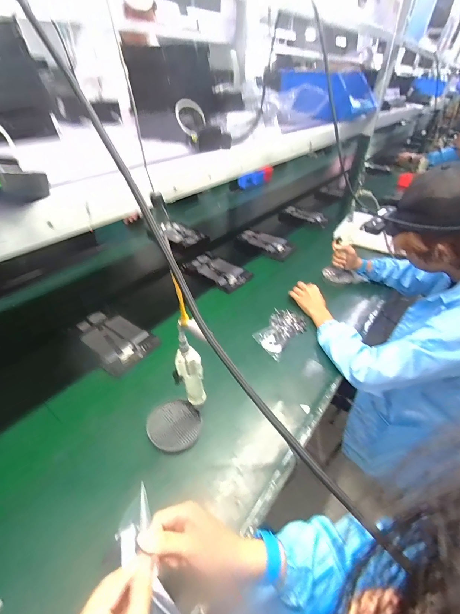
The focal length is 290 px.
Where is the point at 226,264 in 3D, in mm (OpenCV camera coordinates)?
(-15, -166, 1115)

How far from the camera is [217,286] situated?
997 millimetres

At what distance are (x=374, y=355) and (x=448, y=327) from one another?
16.3 centimetres

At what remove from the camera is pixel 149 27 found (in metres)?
1.268

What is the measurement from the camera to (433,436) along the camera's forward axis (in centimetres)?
78.0

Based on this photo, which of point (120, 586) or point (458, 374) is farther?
point (458, 374)

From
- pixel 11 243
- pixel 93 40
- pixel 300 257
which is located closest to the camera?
pixel 11 243

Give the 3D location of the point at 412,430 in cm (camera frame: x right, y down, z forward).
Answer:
(51.1, 34.5, 80.2)

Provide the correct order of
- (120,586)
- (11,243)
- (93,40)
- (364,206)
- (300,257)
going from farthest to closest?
(93,40) > (300,257) > (364,206) > (11,243) > (120,586)

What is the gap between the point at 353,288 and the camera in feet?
3.423

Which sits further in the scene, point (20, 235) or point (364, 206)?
point (364, 206)

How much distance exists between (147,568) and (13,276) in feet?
3.242

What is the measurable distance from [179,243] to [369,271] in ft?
2.397

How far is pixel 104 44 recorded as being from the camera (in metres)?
1.343

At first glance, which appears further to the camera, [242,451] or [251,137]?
[251,137]

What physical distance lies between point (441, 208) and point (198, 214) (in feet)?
4.718

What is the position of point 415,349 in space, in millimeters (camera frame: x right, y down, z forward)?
(393, 90, 609)

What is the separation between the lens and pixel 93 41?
133.5 centimetres

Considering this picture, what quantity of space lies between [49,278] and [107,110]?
0.604 meters

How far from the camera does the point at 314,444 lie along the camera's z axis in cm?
130.3

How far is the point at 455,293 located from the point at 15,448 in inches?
40.57

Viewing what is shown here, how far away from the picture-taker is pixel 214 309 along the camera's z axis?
92.6 centimetres

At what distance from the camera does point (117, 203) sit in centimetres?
59.0
